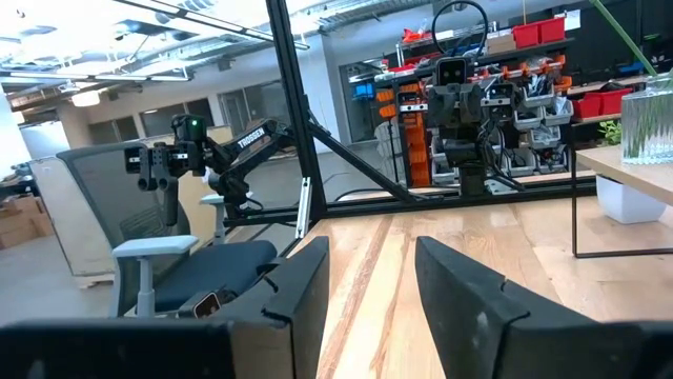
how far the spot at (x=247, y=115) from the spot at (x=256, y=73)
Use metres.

About 0.62 m, straight-line.

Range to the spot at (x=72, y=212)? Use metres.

Its depth is about 2.81 m.

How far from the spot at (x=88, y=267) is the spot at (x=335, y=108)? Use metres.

I'd say 3.54 m.

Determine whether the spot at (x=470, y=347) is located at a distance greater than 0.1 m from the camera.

No.

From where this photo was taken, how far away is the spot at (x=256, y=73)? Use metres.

The camera is 4.97 m from the spot at (x=256, y=73).

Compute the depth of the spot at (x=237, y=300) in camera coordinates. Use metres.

Roughly 0.07 m from the viewpoint.

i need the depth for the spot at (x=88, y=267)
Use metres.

The spot at (x=88, y=267) sits about 2.91 m away.

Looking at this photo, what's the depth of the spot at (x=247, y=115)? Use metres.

5.08 m or so.

